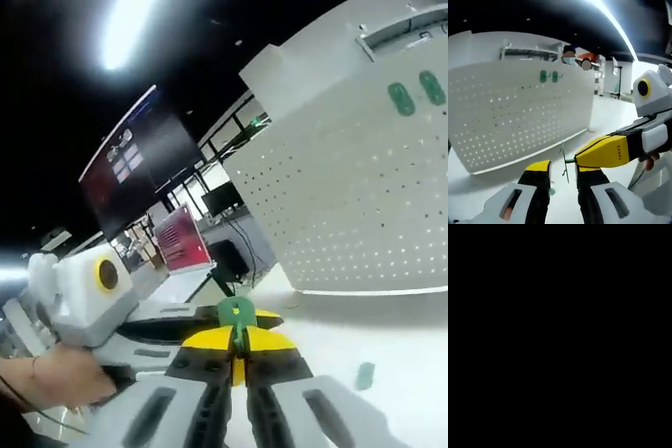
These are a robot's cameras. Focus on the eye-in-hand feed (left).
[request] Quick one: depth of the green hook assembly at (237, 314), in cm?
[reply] 12.9 centimetres
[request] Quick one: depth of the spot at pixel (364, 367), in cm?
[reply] 19.6 centimetres
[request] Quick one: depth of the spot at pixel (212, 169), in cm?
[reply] 531.8 centimetres
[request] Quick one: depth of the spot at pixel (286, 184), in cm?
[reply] 35.2 centimetres
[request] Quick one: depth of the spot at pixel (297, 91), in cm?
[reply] 218.3 centimetres
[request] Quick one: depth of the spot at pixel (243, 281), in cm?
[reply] 261.1 centimetres
